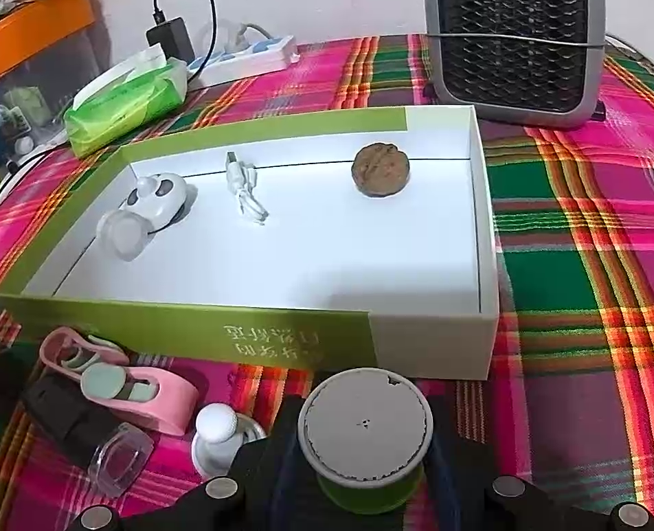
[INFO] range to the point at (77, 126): 37.7 centimetres
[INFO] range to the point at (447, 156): 23.0 centimetres
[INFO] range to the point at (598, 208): 18.5 centimetres
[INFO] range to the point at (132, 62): 38.1 centimetres
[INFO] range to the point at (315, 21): 52.3 centimetres
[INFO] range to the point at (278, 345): 14.2 centimetres
